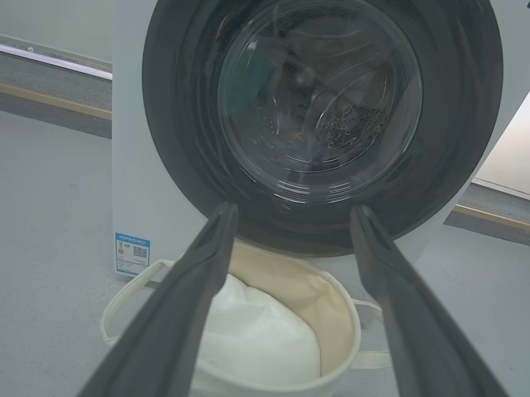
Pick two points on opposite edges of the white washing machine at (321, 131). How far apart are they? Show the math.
Real span: about 62.6 cm
Endpoints: (113, 131), (502, 131)
Span in pixels = 502 - 113 = 389 px
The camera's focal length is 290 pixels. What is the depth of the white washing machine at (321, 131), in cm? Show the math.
Distance = focal length * real span / span in pixels = 290 * 62.6 / 389 = 46.7 cm
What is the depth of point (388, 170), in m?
0.477
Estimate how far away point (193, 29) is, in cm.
37.3
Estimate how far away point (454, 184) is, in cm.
43.6
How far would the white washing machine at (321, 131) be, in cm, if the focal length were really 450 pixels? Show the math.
Distance = focal length * real span / span in pixels = 450 * 62.6 / 389 = 72.4 cm
